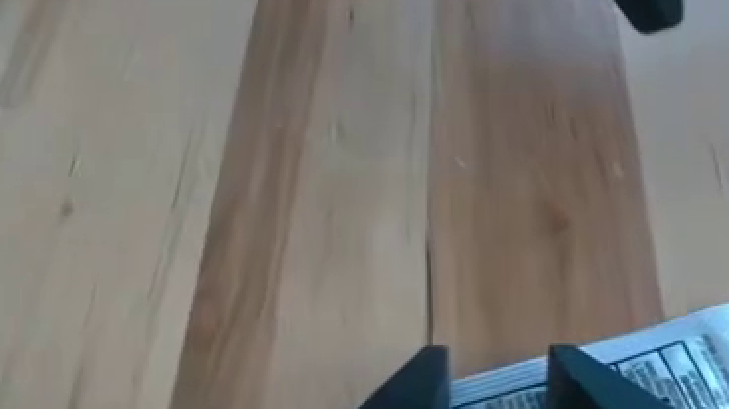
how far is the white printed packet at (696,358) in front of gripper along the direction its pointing approximately 0.8 centimeters
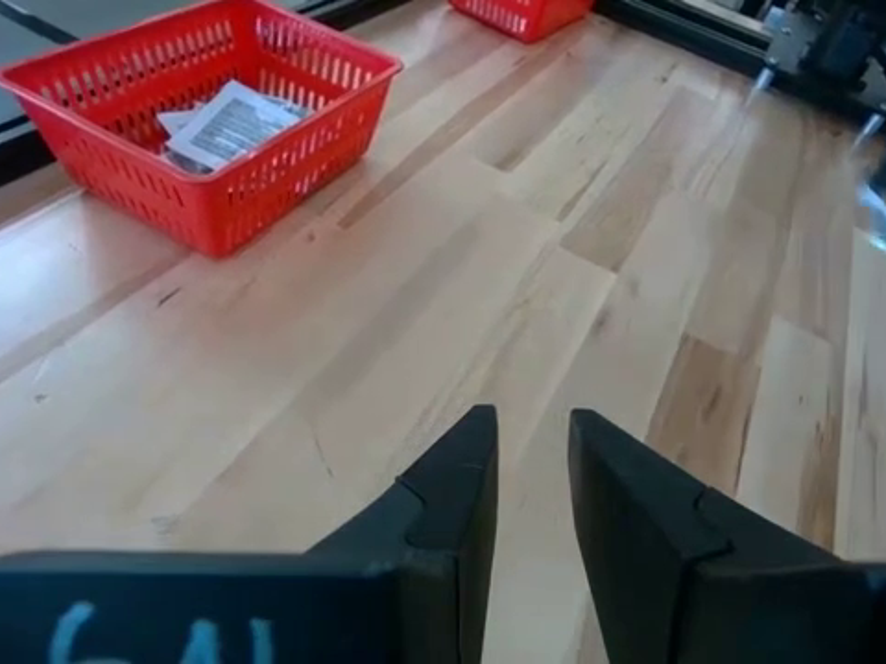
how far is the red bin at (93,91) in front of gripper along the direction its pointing approximately 21.5 centimeters
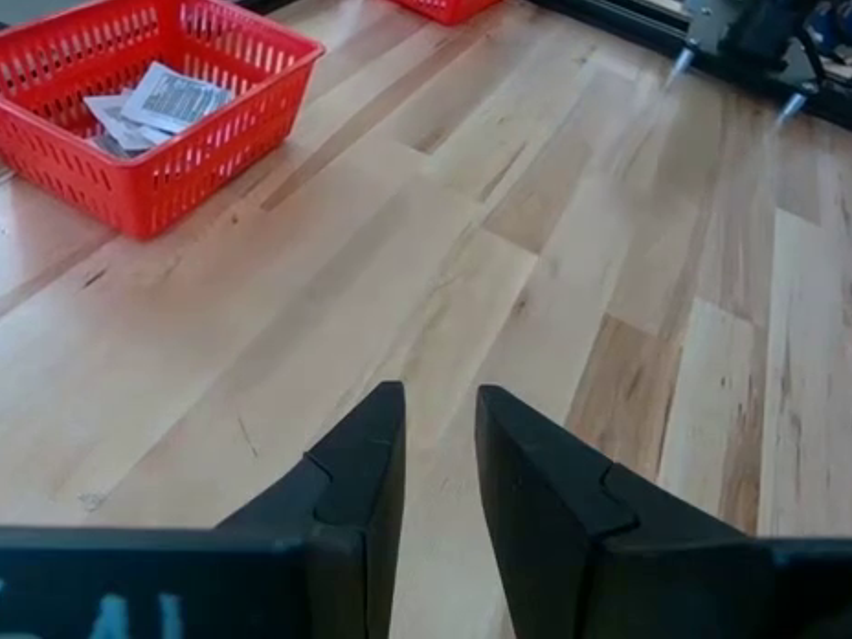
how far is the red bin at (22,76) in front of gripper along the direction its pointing approximately 21.7 centimeters
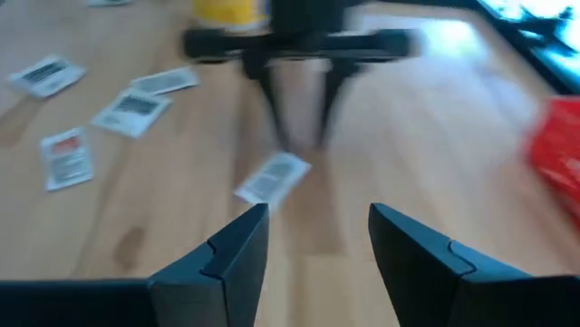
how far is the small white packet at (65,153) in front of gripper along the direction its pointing approximately 13.7 centimeters
